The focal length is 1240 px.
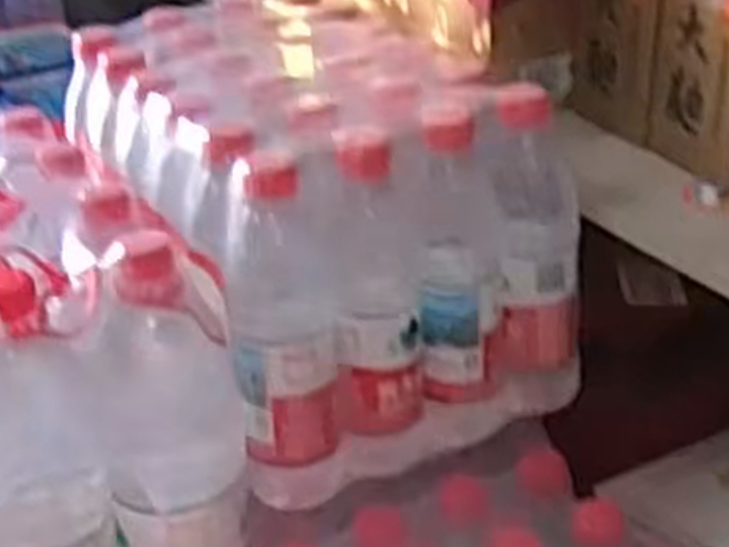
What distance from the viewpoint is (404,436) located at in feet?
2.58

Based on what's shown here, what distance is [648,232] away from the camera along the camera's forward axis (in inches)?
29.93

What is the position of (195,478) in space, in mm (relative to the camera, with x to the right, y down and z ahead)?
(-100, 121, 734)

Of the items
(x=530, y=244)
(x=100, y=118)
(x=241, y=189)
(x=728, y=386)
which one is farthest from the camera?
(x=728, y=386)

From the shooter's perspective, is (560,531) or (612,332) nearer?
(560,531)

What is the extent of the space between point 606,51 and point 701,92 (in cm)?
9.6

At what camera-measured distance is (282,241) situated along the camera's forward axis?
701 millimetres

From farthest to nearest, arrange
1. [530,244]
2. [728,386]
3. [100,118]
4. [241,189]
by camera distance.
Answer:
1. [728,386]
2. [100,118]
3. [530,244]
4. [241,189]

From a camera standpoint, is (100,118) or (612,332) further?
(612,332)

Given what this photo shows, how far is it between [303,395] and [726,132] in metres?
0.31

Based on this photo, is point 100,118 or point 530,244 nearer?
point 530,244

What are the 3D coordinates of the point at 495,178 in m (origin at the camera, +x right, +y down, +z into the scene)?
(0.079, -0.058, 0.754)

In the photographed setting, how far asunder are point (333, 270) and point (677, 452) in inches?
14.93

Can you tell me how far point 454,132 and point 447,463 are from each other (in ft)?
0.79

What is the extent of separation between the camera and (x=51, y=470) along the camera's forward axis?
2.180 ft

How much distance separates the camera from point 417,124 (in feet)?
2.38

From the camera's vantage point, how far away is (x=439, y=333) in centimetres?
76.6

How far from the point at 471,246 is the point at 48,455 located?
27.8cm

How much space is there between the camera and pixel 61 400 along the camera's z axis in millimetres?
641

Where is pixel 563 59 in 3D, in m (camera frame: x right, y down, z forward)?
(0.143, -0.154, 0.889)

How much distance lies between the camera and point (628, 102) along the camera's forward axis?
2.804 ft

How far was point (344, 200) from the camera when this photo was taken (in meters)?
0.71

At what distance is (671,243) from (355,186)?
7.71 inches
